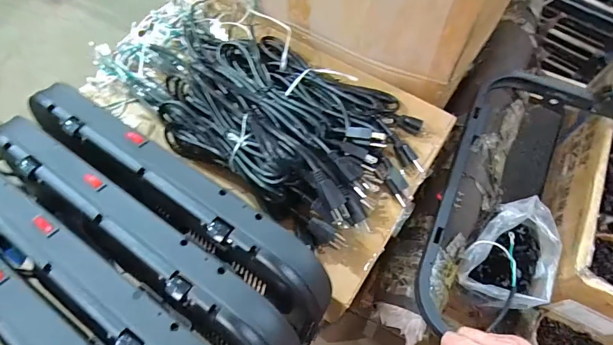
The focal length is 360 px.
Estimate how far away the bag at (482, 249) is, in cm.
62.9
